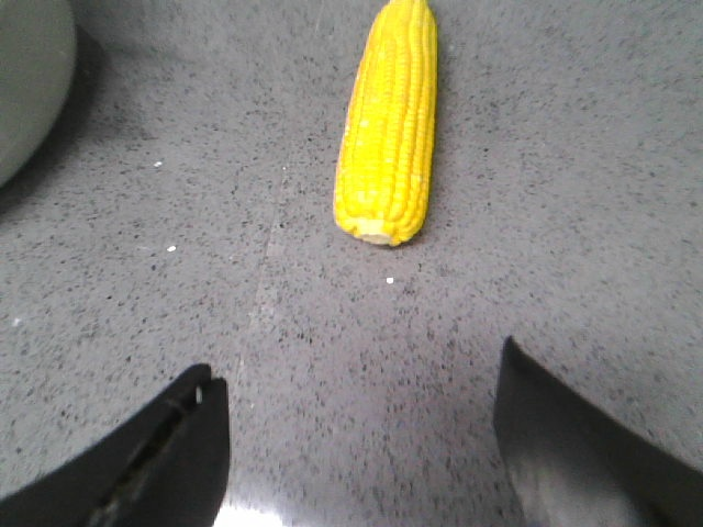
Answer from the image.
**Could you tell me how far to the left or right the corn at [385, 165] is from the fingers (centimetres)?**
right: 1.5

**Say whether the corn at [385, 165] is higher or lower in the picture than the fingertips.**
higher

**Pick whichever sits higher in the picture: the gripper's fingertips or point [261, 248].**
point [261, 248]

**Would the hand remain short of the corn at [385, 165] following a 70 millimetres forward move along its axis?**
yes

